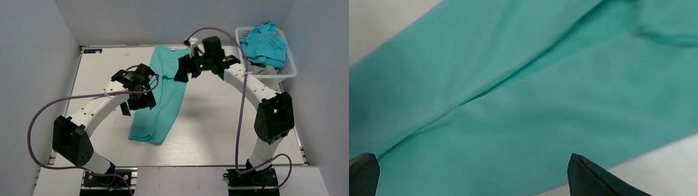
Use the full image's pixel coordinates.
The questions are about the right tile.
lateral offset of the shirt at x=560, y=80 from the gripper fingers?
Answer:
Right by 7.2 cm.
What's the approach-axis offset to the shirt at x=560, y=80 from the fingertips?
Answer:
Approx. 15.3 cm.
